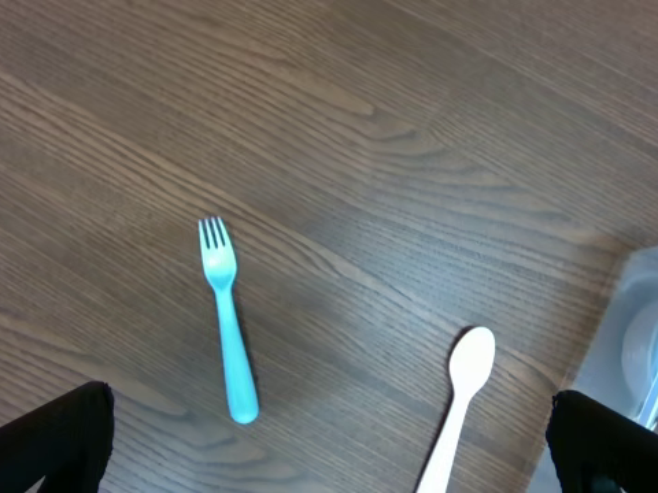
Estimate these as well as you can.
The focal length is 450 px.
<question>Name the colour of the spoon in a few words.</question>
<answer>White.</answer>
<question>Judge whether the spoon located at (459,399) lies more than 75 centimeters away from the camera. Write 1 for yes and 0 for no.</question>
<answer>0</answer>
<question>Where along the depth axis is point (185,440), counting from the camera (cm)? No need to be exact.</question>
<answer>Approximately 34 centimeters.</answer>
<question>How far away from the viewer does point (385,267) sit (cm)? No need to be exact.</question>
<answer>Roughly 36 centimeters.</answer>
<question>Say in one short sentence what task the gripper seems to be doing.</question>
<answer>The gripper seems to be about to pick up utensils from the table, perhaps to put them in the bin.</answer>
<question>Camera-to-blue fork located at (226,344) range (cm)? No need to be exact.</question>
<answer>Around 34 centimeters.</answer>
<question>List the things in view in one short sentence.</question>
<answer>A fork, a spoon and part of a translucent container are on a wooden surface, with two black gripper fingers at the edges.</answer>
